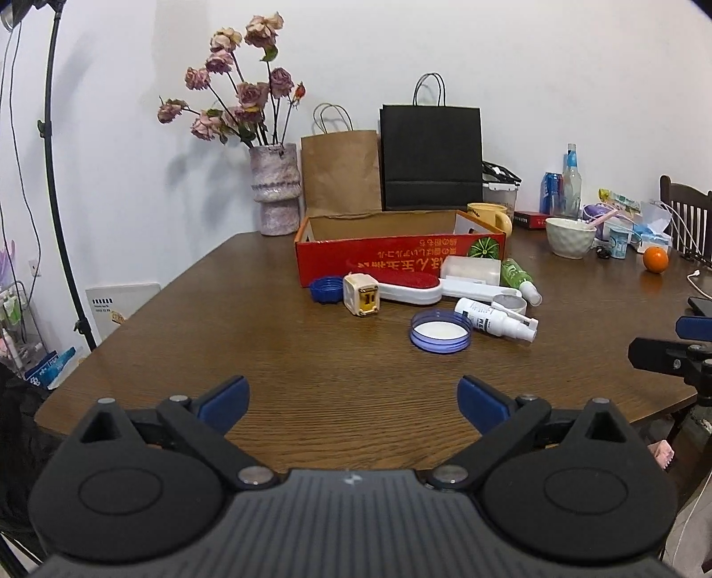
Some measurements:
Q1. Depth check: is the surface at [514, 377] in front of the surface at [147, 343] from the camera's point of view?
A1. yes

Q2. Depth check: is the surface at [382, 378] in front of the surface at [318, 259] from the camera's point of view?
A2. yes

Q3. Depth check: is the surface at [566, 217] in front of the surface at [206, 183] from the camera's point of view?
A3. yes

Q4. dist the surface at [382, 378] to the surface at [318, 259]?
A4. 24 cm

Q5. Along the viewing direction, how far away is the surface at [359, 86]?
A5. 78 cm

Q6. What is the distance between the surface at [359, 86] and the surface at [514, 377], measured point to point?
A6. 84 cm

